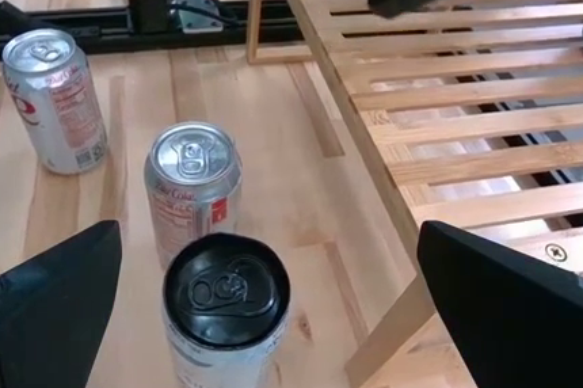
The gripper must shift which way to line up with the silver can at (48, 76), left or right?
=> left
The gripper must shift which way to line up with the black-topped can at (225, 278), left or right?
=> left
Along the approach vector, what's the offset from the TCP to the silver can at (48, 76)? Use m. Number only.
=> 0.242
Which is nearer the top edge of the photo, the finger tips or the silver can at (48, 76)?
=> the silver can at (48, 76)
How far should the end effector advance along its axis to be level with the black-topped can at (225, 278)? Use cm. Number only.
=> 6.6
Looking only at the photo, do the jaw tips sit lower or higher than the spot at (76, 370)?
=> higher
